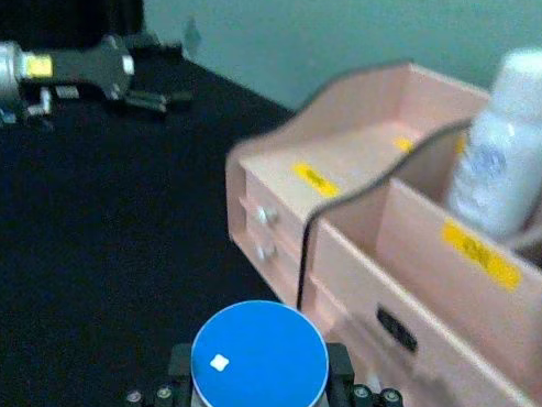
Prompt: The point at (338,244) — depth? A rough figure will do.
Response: About 266mm

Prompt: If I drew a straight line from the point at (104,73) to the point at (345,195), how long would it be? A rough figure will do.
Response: About 241mm

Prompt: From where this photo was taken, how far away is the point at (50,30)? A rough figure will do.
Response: About 897mm

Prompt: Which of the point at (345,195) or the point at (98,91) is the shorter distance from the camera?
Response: The point at (345,195)

